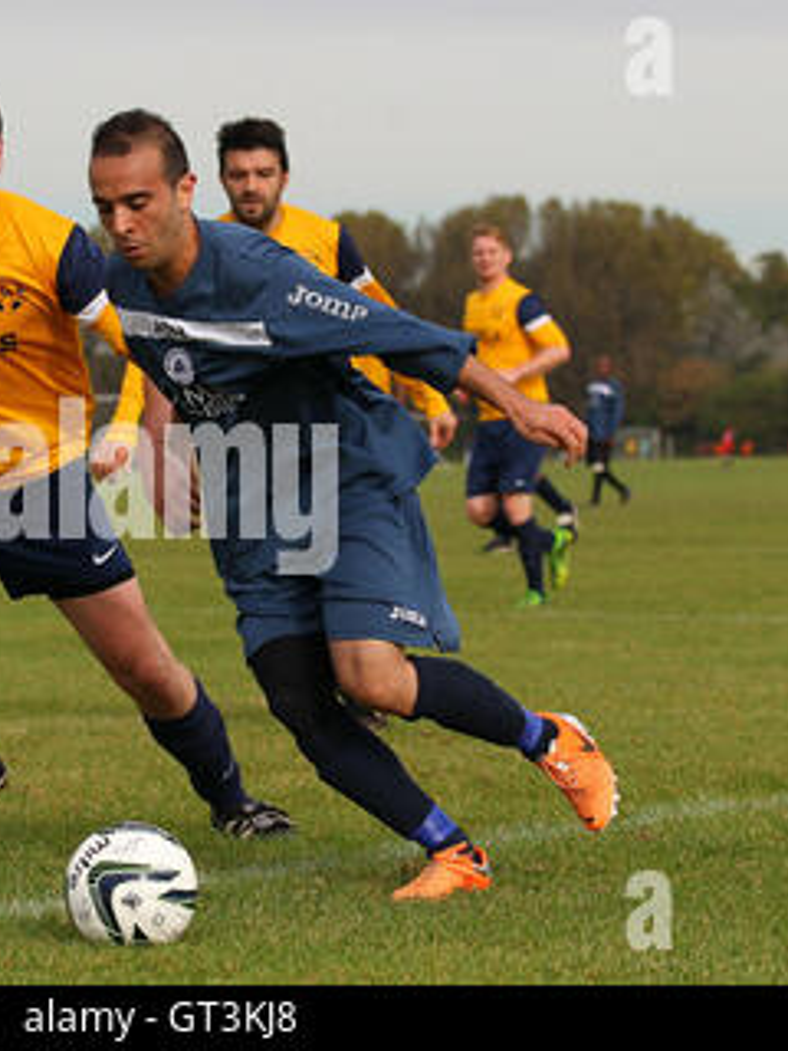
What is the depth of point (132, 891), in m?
4.730
